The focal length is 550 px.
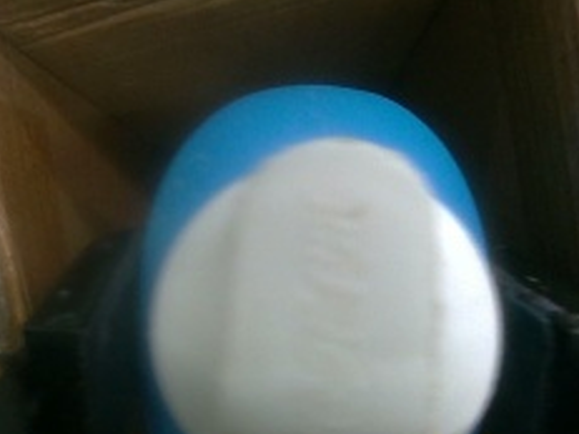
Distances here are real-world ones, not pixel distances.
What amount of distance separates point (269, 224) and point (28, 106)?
4.6 centimetres

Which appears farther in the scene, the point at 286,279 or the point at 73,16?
the point at 73,16

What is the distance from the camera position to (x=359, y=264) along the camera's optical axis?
0.223 feet

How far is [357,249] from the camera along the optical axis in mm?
68

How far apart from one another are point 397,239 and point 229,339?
0.024 meters

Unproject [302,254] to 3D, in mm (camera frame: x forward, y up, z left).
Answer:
(68, -5, -1)

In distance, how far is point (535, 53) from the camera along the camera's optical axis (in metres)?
0.100

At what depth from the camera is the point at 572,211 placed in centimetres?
9.4

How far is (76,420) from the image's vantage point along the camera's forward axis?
0.228ft

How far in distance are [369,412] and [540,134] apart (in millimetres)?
65

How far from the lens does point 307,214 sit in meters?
0.068

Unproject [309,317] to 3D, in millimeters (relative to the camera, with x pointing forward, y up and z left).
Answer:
(67, -12, -2)

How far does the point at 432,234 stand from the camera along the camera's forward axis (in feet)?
0.229

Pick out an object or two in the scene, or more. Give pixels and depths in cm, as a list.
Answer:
- white cap (327, 327): 6.7 cm

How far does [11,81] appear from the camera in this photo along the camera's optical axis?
8.8 cm

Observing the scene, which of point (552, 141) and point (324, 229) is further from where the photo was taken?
point (552, 141)

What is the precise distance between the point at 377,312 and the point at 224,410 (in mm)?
23
